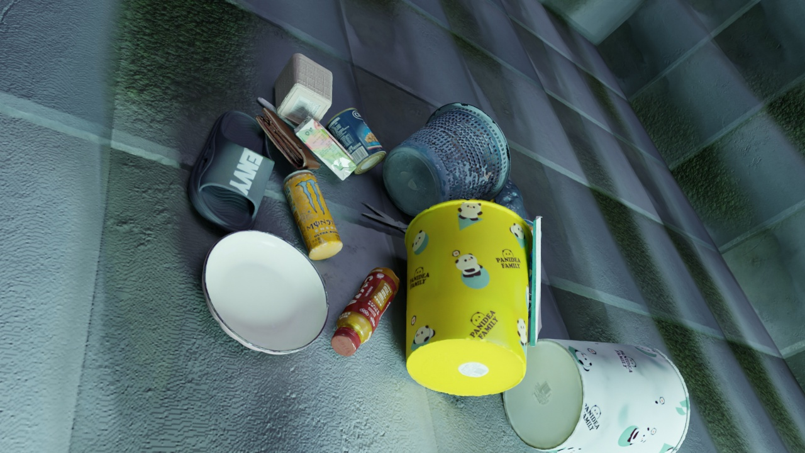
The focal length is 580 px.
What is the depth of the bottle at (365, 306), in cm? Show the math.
Edges: (390, 269), (337, 353)
True size ≈ 15.6 cm
Size in pixels = √((390 - 337)² + (353 - 269)²) = 99 px
Distance from the camera = focal length · true size / size in pixels = 580 · 15.6 / 99 = 91.4 cm
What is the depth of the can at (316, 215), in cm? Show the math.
Edges: (295, 171), (328, 258)
True size ≈ 15.3 cm
Size in pixels = √((328 - 295)² + (258 - 171)²) = 93 px
Distance from the camera = focal length · true size / size in pixels = 580 · 15.3 / 93 = 95.4 cm
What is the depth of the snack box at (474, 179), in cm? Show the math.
Edges: (447, 178), (495, 178)
True size ≈ 11.5 cm
Size in pixels = 495 - 447 = 48 px
Distance from the camera = focal length · true size / size in pixels = 580 · 11.5 / 48 = 139.0 cm
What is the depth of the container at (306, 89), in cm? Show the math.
Edges: (296, 53), (296, 126)
True size ≈ 13.8 cm
Size in pixels = 126 - 53 = 73 px
Distance from the camera = focal length · true size / size in pixels = 580 · 13.8 / 73 = 109.6 cm
